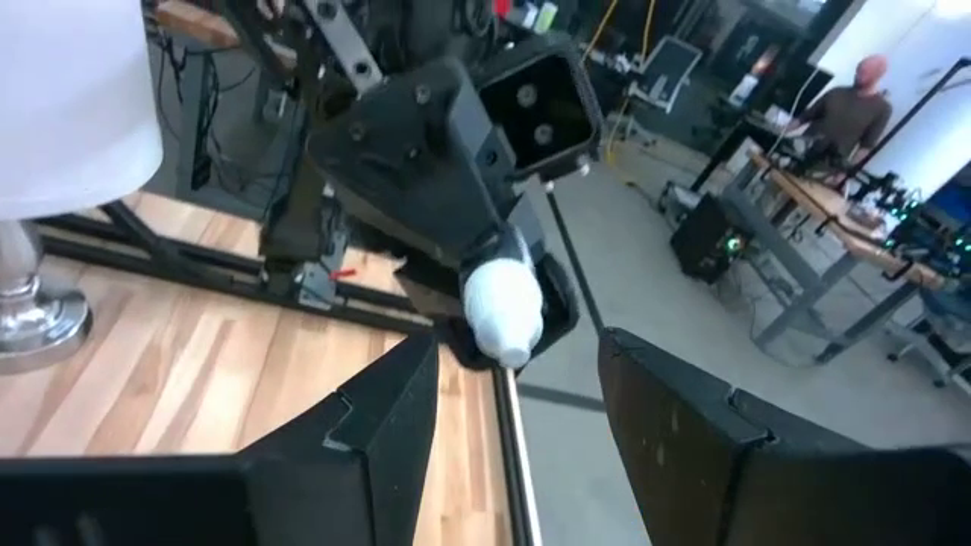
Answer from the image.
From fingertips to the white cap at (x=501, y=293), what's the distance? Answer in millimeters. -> 15 millimeters
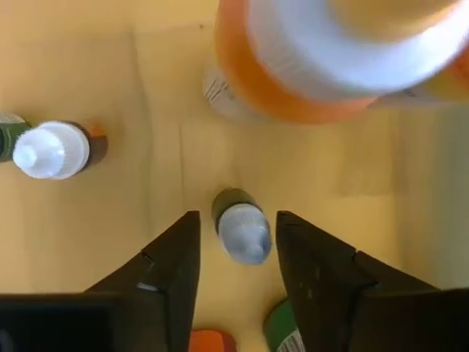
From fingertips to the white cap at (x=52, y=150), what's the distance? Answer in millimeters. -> 64 millimeters
